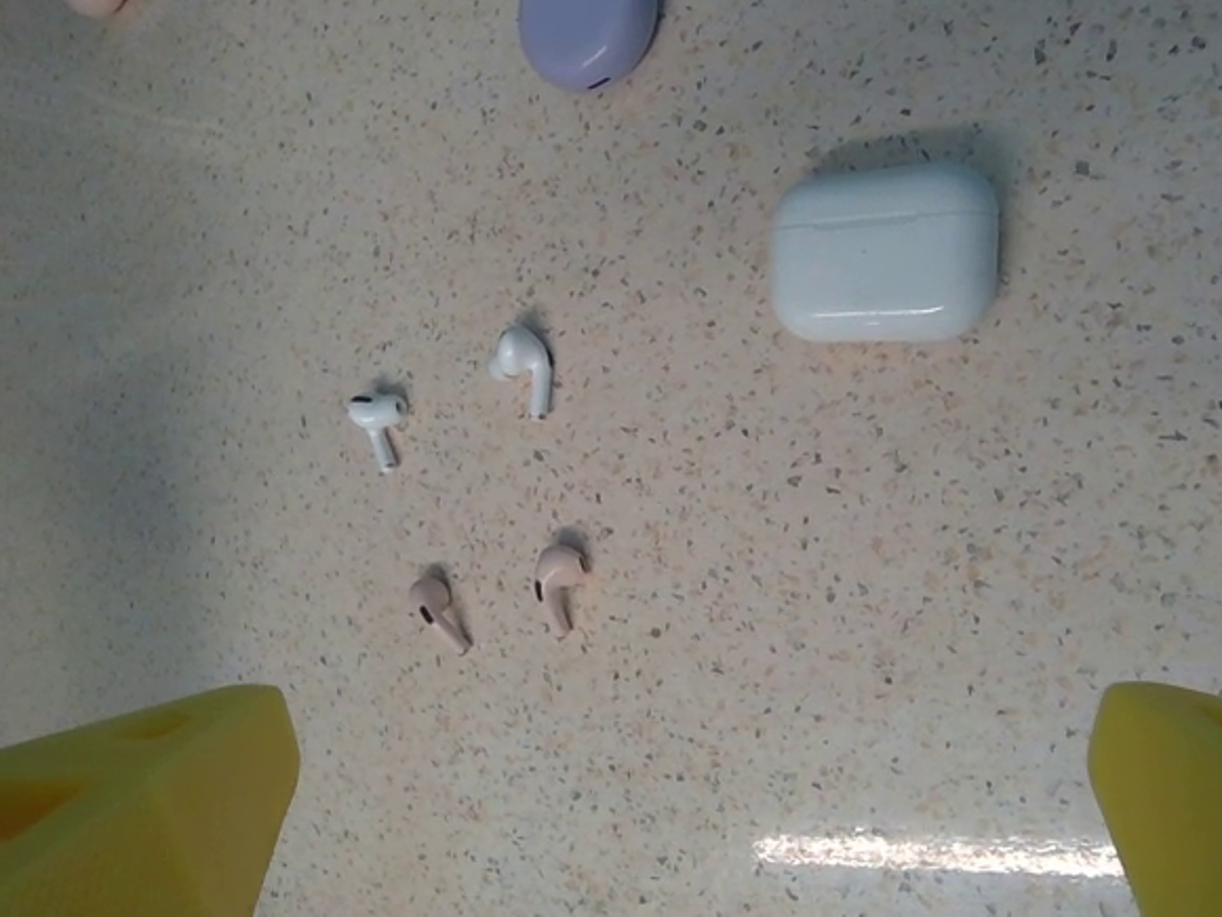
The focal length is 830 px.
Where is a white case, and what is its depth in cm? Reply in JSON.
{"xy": [885, 254], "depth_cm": 20.6}
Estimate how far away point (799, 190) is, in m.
0.220
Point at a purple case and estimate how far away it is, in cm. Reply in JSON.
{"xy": [593, 5], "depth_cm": 25.3}
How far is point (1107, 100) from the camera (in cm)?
19.8
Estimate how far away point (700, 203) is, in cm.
25.7
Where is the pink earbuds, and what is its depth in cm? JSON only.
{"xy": [559, 584], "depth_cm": 27.9}
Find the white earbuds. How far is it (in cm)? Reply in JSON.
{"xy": [523, 367], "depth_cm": 28.4}
